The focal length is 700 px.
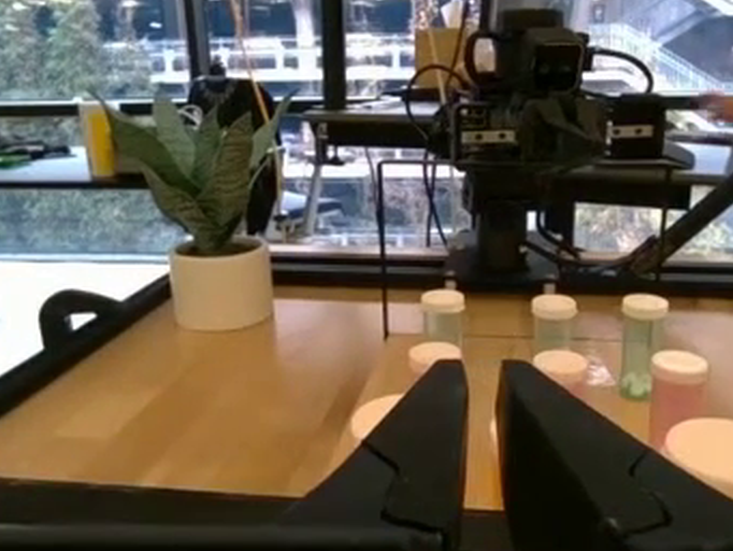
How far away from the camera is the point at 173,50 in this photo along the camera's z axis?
10.712ft

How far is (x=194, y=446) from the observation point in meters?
0.487

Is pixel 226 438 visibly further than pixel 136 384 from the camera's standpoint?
No

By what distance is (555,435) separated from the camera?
7.6cm

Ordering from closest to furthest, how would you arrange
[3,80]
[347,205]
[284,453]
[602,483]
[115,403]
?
[602,483]
[284,453]
[115,403]
[347,205]
[3,80]

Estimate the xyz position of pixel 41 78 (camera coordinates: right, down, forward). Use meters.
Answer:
(-1.509, -0.920, 3.367)

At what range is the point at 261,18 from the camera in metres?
3.220

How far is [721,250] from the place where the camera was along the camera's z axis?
31.58 inches

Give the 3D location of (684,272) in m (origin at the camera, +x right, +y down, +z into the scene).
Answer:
(0.355, -0.004, 0.748)

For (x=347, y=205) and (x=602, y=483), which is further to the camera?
(x=347, y=205)

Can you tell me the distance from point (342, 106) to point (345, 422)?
40.44 inches

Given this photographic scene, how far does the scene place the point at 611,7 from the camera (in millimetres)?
2979

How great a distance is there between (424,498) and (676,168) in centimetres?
62.0

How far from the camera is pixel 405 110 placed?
1.325m

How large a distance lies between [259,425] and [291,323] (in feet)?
0.667

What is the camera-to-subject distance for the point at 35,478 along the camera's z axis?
18.06 inches

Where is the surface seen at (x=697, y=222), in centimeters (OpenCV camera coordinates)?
(34.9, -5.5, 70.5)

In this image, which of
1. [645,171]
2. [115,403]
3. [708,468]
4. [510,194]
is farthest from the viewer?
[510,194]

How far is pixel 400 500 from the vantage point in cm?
6.3

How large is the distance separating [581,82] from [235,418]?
416mm

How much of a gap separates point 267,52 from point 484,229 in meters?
2.737

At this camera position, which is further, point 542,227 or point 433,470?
point 542,227

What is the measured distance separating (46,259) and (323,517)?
12.696ft
